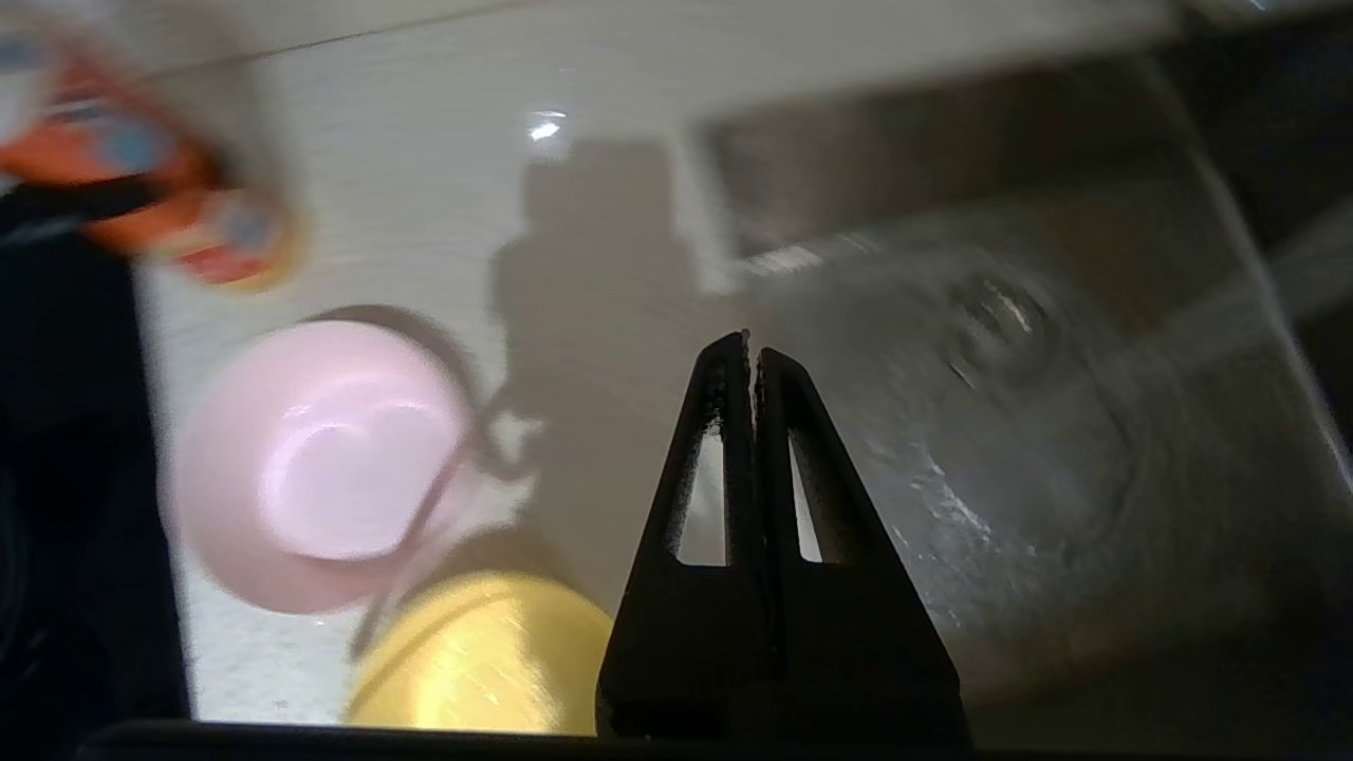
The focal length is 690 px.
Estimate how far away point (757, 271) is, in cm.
36.7
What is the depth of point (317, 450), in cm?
32.3
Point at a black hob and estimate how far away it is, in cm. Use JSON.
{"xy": [91, 653], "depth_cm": 29.9}
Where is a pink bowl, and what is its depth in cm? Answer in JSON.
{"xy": [326, 431], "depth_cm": 32.4}
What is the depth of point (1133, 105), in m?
0.407
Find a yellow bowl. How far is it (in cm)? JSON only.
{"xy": [481, 664], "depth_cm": 29.8}
